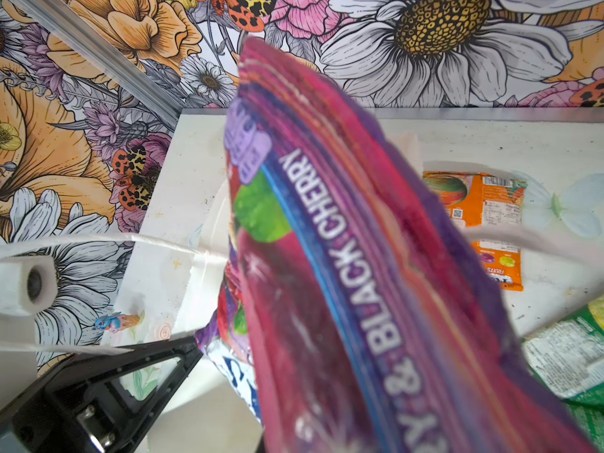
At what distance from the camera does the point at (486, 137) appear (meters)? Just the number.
0.377

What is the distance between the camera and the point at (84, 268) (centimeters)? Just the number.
59.2

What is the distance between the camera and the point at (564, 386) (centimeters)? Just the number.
25.4

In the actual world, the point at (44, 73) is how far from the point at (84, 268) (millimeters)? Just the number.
367

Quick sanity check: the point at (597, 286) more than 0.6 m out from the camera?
no

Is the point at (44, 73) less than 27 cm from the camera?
no

